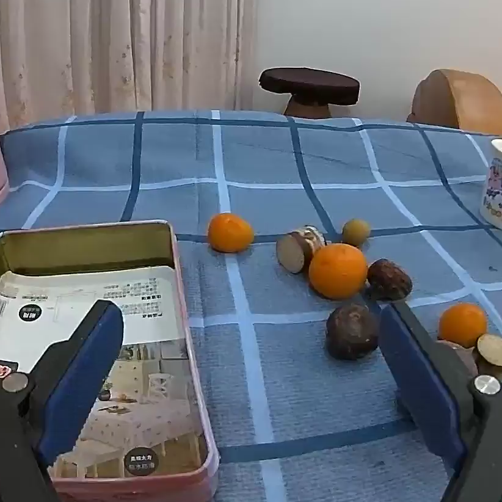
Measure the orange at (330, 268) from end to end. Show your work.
Physical size ≈ 4.6 cm
Edge pixels: (310, 262), (365, 280)
Size in pixels = √((365 - 310)² + (280 - 262)²) = 58 px
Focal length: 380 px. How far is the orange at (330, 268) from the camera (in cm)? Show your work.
Distance = focal length · physical size / size in pixels = 380 · 4.6 / 58 = 30.1 cm
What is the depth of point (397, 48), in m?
2.29
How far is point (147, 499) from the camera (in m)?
0.12
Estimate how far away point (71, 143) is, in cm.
45.2
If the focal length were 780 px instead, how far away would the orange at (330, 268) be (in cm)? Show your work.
Distance = focal length · physical size / size in pixels = 780 · 4.6 / 58 = 61.9 cm
